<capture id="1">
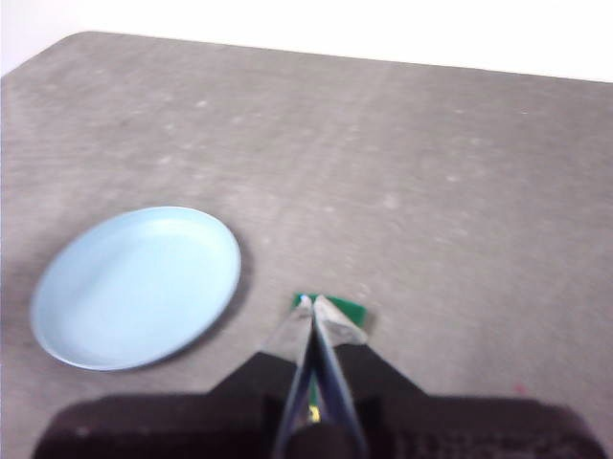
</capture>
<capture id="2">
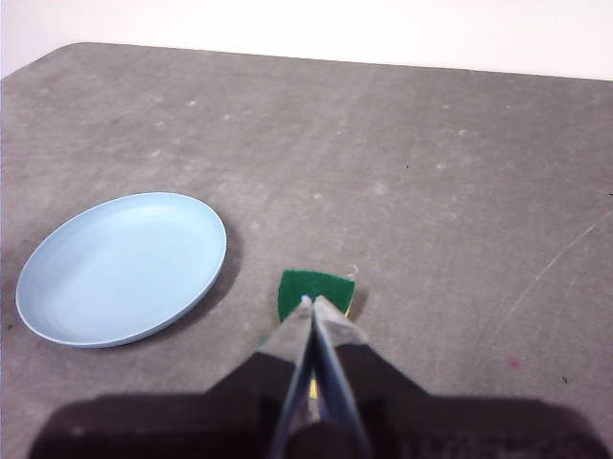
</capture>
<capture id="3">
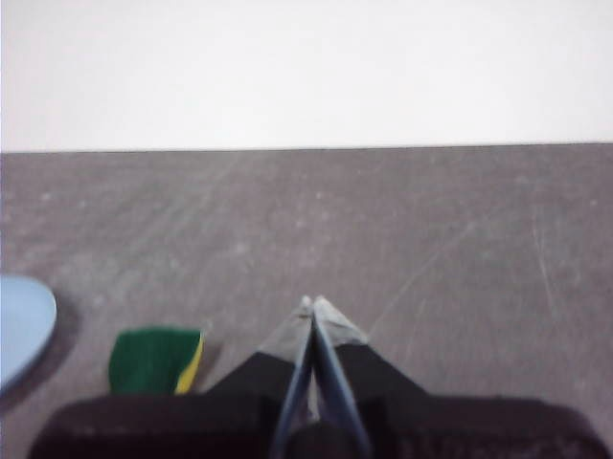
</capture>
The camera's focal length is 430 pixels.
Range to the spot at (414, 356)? Relative to the camera, the spot at (414, 356) sits at a depth of 13.9 inches.
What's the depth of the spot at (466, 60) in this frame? The spot at (466, 60) appears at a camera distance of 27.3 inches.
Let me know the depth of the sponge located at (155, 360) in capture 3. In camera coordinates, the sponge located at (155, 360) in capture 3 has a depth of 12.6 inches.
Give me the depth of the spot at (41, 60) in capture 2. From the look of it, the spot at (41, 60) in capture 2 is 35.1 inches from the camera.
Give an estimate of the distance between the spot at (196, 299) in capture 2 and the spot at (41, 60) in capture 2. Going straight from the spot at (196, 299) in capture 2 to the spot at (41, 60) in capture 2 covers 31.2 inches.
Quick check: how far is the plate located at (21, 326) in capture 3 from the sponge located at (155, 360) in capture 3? Taking depth into account, the plate located at (21, 326) in capture 3 and the sponge located at (155, 360) in capture 3 are 7.0 inches apart.
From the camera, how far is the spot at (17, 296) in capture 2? Looking through the camera, the spot at (17, 296) in capture 2 is about 15.8 inches away.
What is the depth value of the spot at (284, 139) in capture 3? The camera sees the spot at (284, 139) in capture 3 at a depth of 31.3 inches.
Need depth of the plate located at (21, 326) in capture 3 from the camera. From the lens, the plate located at (21, 326) in capture 3 is about 15.9 inches away.
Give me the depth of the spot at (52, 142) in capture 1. The distance between the lens and the spot at (52, 142) in capture 1 is 25.8 inches.
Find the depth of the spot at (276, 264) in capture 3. The camera's distance to the spot at (276, 264) in capture 3 comes out to 18.8 inches.
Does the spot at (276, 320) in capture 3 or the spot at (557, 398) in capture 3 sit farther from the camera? As for the spot at (276, 320) in capture 3 and the spot at (557, 398) in capture 3, the farther away is the spot at (276, 320) in capture 3.
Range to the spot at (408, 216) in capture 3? From the look of it, the spot at (408, 216) in capture 3 is 21.7 inches from the camera.
